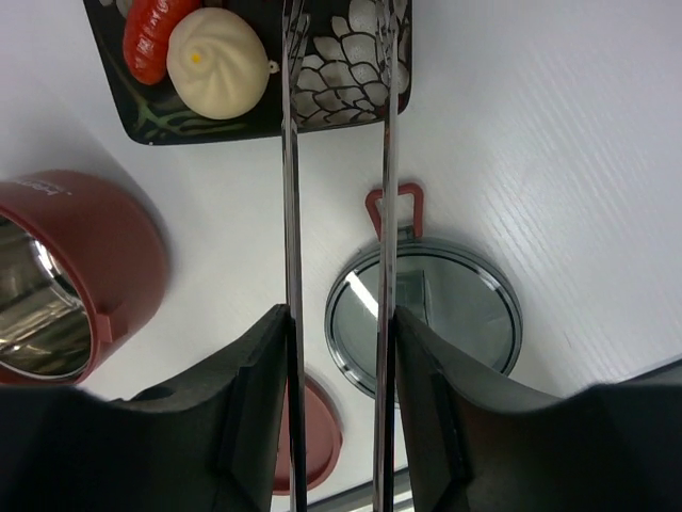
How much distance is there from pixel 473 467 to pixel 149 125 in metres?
0.282

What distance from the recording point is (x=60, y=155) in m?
0.321

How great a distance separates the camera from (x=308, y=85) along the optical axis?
250 millimetres

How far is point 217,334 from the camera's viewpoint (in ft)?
1.180

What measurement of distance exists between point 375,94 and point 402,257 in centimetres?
10.4

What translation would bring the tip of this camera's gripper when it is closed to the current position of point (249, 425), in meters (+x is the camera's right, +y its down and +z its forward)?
(-0.018, 0.015, -0.062)

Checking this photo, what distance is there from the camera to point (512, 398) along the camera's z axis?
6.7 centimetres

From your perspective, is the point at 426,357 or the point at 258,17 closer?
the point at 426,357

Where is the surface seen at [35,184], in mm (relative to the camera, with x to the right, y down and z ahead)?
(-200, -49, 266)

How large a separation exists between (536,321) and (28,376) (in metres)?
0.366

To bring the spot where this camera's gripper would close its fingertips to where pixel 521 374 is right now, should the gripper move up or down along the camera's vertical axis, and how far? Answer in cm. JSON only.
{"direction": "down", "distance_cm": 6.6}

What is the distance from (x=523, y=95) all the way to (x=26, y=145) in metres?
0.363

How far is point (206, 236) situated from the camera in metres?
0.322

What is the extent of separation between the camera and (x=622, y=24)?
216mm

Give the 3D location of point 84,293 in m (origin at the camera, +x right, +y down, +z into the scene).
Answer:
(-0.154, 0.020, 0.245)

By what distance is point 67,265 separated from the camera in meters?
0.239

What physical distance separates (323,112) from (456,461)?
0.218 meters

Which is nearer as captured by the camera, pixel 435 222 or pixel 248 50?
pixel 248 50

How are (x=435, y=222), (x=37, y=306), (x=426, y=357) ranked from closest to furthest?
(x=426, y=357), (x=435, y=222), (x=37, y=306)

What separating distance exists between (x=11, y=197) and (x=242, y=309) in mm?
169

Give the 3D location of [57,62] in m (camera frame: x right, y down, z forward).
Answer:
(-0.203, -0.140, 0.291)

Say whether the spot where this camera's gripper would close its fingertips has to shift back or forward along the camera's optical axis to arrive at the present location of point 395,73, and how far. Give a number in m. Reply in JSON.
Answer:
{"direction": "forward", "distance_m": 0.073}

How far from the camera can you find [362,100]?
0.783 feet

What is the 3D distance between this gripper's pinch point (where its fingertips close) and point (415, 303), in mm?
147

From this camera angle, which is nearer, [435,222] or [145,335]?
[435,222]

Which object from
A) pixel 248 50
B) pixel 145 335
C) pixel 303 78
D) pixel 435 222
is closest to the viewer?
pixel 248 50

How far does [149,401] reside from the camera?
0.220 feet
